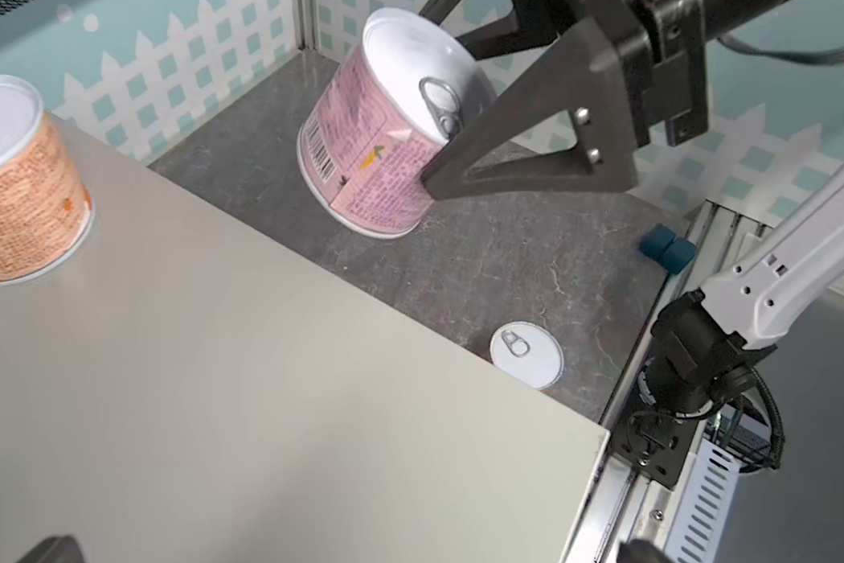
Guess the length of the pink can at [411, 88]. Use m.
0.095 meters, roughly.

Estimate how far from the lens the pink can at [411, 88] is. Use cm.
The camera is 22.1 centimeters from the pink can at [411, 88].

